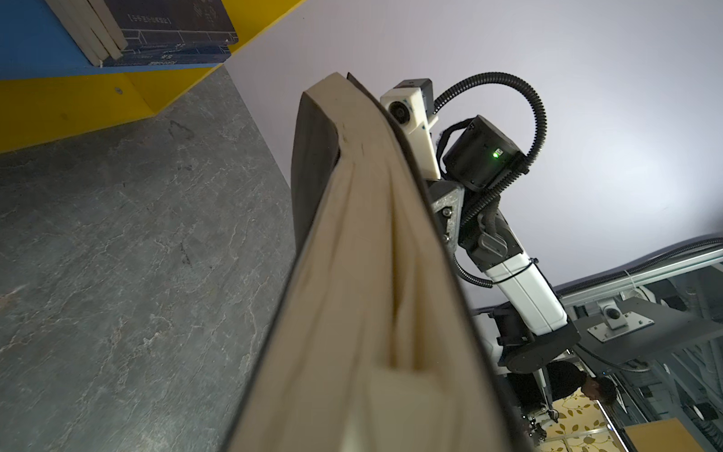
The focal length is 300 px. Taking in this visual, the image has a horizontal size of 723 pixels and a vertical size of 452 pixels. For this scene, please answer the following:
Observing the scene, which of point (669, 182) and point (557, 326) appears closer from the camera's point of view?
point (557, 326)

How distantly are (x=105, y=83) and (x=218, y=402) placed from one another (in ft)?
1.305

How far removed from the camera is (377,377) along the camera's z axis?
0.207 ft

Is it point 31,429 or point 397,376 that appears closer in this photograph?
point 397,376

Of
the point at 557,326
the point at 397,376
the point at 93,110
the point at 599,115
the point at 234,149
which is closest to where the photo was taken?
the point at 397,376

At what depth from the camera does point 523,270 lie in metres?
0.410

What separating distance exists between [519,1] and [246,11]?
0.553 m

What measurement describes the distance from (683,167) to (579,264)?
28.2cm

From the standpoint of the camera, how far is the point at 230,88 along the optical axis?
0.654 m

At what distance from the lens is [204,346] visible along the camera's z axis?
394 mm

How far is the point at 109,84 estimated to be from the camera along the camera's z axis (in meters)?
0.381

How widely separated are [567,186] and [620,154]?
0.389 feet

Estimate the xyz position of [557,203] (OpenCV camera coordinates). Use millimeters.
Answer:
(469, -52, 725)

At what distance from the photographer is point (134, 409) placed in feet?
1.003

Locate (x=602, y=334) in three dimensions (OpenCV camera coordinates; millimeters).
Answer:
(576, 241, 737)

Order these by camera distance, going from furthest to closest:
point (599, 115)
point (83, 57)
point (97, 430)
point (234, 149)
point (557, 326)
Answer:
point (599, 115) > point (234, 149) > point (557, 326) > point (97, 430) > point (83, 57)

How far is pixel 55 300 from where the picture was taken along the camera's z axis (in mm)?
278

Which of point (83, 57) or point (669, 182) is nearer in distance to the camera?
point (83, 57)

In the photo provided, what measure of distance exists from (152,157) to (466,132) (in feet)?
1.356

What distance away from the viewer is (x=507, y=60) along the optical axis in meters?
0.640

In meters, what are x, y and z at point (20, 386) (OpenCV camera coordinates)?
(-0.266, 0.116, 0.243)

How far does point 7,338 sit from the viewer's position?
0.244m

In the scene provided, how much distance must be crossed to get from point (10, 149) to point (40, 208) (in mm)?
55
